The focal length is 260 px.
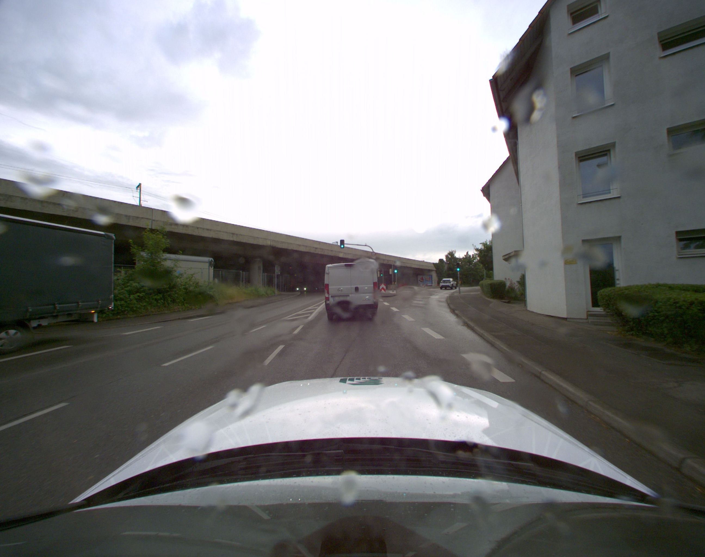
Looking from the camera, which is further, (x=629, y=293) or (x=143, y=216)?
(x=143, y=216)

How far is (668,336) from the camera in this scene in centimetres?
501

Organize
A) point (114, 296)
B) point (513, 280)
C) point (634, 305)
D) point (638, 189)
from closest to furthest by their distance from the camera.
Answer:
point (634, 305), point (638, 189), point (114, 296), point (513, 280)

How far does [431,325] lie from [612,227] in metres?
5.89

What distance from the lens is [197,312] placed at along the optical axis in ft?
45.1

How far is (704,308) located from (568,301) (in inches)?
162

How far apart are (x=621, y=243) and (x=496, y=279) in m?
10.4

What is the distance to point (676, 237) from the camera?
7.11m

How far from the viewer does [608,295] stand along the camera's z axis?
6215 mm

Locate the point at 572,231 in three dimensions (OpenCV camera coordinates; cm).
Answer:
(668, -140, 819)

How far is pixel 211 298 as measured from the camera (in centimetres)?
1659

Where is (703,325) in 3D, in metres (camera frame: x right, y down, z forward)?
(5.63, 0.78, 4.29)

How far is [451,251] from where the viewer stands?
76051 mm

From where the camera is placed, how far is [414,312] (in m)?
12.0

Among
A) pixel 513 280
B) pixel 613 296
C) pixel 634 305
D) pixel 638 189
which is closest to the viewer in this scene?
pixel 634 305

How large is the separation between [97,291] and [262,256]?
2552cm

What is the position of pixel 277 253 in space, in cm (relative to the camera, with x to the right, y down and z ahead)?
(-1057, -304, 3472)

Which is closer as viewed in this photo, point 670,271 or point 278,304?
point 670,271

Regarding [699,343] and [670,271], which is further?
[670,271]

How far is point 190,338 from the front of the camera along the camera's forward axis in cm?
751

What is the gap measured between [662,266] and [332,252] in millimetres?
34337

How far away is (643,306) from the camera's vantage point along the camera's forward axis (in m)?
5.33

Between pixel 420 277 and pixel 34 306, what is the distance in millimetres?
65686
